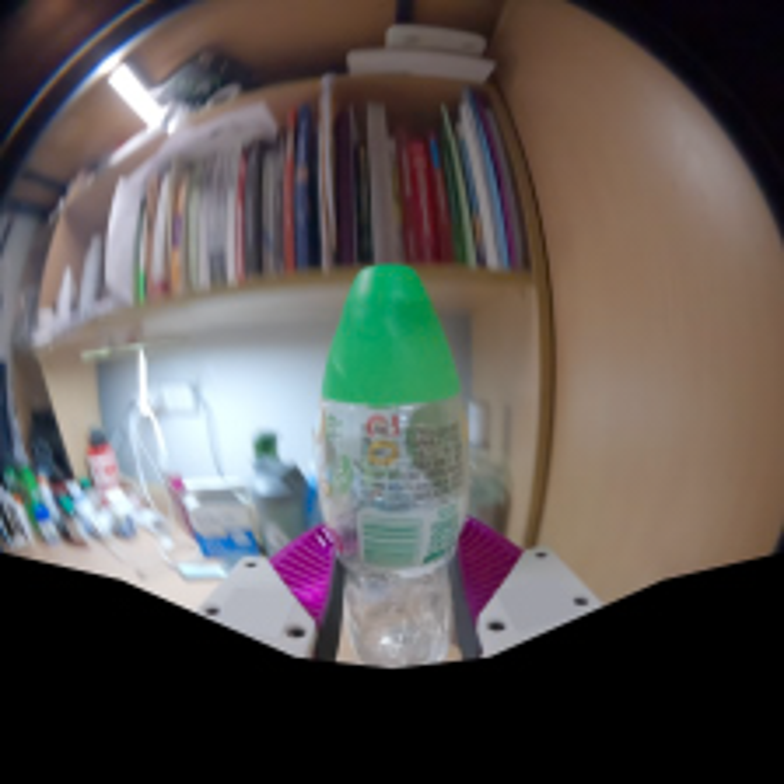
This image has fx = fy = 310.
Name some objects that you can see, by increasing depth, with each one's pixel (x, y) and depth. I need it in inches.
1. book: [488, 169], 11.1 in
2. book: [302, 152], 11.3 in
3. book: [512, 208], 11.3 in
4. book: [379, 166], 11.5 in
5. book: [162, 222], 11.6 in
6. book: [348, 243], 11.9 in
7. book: [365, 225], 12.1 in
8. book: [453, 148], 12.3 in
9. book: [411, 239], 13.4 in
10. book: [442, 218], 13.4 in
11. book: [428, 246], 13.5 in
12. gray bottle: [278, 488], 15.5 in

